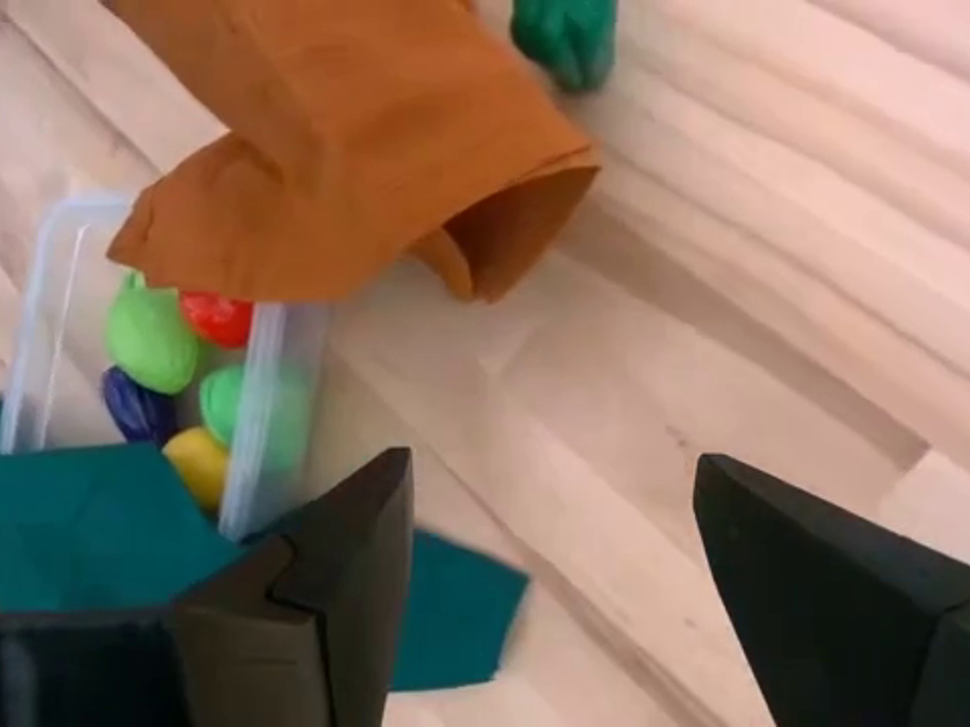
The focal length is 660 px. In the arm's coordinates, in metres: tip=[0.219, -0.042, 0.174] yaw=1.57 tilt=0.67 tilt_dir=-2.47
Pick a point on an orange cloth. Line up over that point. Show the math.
Orange cloth: pixel (350, 122)
Going straight down, the gripper lands at: (711, 475)
Offset right in the image ≈ -0.052 m
Offset up in the image ≈ 0.082 m
Image right, in the arm's axes = (cos(yaw), sin(yaw)) = (cos(1.57), sin(1.57)) = (0.001, 1.000)
Image up, in the arm's axes = (-sin(yaw), cos(yaw)) = (-1.000, 0.001)
Move = offset right · image right + offset up · image up = -0.052 · (0.001, 1.000) + 0.082 · (-1.000, 0.001) = (-0.082, -0.052) m
Goal = tip + move = (0.219, -0.042) + (-0.082, -0.052) = (0.137, -0.094) m
Length of the move = √((-0.082)² + (-0.052)²) = 0.097 m
Lined up to begin with (within 0.02 m)? 0.097 ≥ 0.02, so no
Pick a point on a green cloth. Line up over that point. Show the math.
Green cloth: pixel (67, 513)
Going straight down, the gripper lands at: (711, 475)
Offset right in the image ≈ -0.283 m
Offset up in the image ≈ -0.020 m
Image right, in the arm's axes = (cos(yaw), sin(yaw)) = (cos(1.57), sin(1.57)) = (0.001, 1.000)
Image up, in the arm's axes = (-sin(yaw), cos(yaw)) = (-1.000, 0.001)
Move = offset right · image right + offset up · image up = -0.283 · (0.001, 1.000) + (-0.020) · (-1.000, 0.001) = (0.020, -0.283) m
Goal = tip + move = (0.219, -0.042) + (0.020, -0.283) = (0.239, -0.325) m
Length of the move = √(0.020² + (-0.283)²) = 0.284 m
Lined up to begin with (within 0.02 m)? 0.284 ≥ 0.02, so no
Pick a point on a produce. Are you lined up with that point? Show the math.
Produce: pixel (176, 364)
Going straight down, the gripper lands at: (711, 475)
Offset right in the image ≈ -0.264 m
Offset up in the image ≈ 0.057 m
Image right, in the arm's axes = (cos(yaw), sin(yaw)) = (cos(1.57), sin(1.57)) = (0.001, 1.000)
Image up, in the arm's axes = (-sin(yaw), cos(yaw)) = (-1.000, 0.001)
Move = offset right · image right + offset up · image up = -0.264 · (0.001, 1.000) + 0.057 · (-1.000, 0.001) = (-0.057, -0.264) m
Goal = tip + move = (0.219, -0.042) + (-0.057, -0.264) = (0.162, -0.306) m
Length of the move = √((-0.057)² + (-0.264)²) = 0.270 m
Lined up (within 0.02 m)? 0.270 ≥ 0.02, so no
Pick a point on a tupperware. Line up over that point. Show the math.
Tupperware: pixel (47, 303)
Going straight down, the gripper lands at: (711, 475)
Offset right in the image ≈ -0.333 m
Offset up in the image ≈ 0.091 m
Image right, in the arm's axes = (cos(yaw), sin(yaw)) = (cos(1.57), sin(1.57)) = (0.001, 1.000)
Image up, in the arm's axes = (-sin(yaw), cos(yaw)) = (-1.000, 0.001)
Move = offset right · image right + offset up · image up = -0.333 · (0.001, 1.000) + 0.091 · (-1.000, 0.001) = (-0.091, -0.333) m
Goal = tip + move = (0.219, -0.042) + (-0.091, -0.333) = (0.128, -0.375) m
Length of the move = √((-0.091)² + (-0.333)²) = 0.345 m
Lined up to begin with (within 0.02 m)? 0.345 ≥ 0.02, so no
